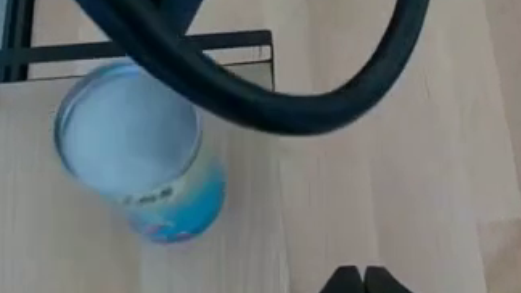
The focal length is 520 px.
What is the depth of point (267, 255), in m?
0.323
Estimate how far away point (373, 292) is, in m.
0.093
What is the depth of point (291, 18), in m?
0.544
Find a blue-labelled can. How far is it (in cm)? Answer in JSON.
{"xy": [132, 147], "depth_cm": 24.5}
